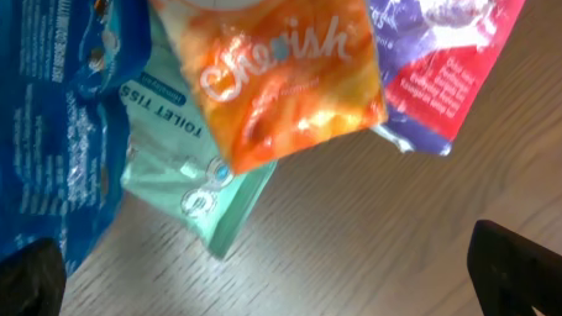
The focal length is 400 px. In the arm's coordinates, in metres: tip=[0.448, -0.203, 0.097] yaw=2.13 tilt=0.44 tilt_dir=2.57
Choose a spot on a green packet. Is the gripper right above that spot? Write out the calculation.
Green packet: pixel (178, 175)
Where the gripper would land: (184, 163)
Offset right in the picture ≈ -0.003 m
Offset up in the picture ≈ -0.005 m
Picture right, in the arm's axes = (cos(yaw), sin(yaw)) = (cos(2.13), sin(2.13)) = (-0.531, 0.848)
Picture up, in the arm's axes = (-sin(yaw), cos(yaw)) = (-0.848, -0.531)
Move = offset right × picture right + offset up × picture up = -0.003 × (-0.531, 0.848) + (-0.005) × (-0.848, -0.531) = (0.006, 0.000) m
Target = tip + move = (0.448, -0.203) + (0.006, 0.000) = (0.454, -0.203) m
Distance to move = √(0.006² + 0.000²) = 0.006 m
Lined up (within 0.02 m)? 0.006 < 0.02, so yes
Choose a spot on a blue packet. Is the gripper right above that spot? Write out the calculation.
Blue packet: pixel (52, 43)
Where the gripper would land: (184, 163)
Offset right in the picture ≈ -0.042 m
Offset up in the picture ≈ 0.050 m
Picture right, in the arm's axes = (cos(yaw), sin(yaw)) = (cos(2.13), sin(2.13)) = (-0.531, 0.848)
Picture up, in the arm's axes = (-sin(yaw), cos(yaw)) = (-0.848, -0.531)
Move = offset right × picture right + offset up × picture up = -0.042 × (-0.531, 0.848) + 0.050 × (-0.848, -0.531) = (-0.020, -0.062) m
Target = tip + move = (0.448, -0.203) + (-0.020, -0.062) = (0.428, -0.265) m
Distance to move = √((-0.020)² + (-0.062)²) = 0.065 m
Lined up (within 0.02 m)? 0.065 ≥ 0.02, so no
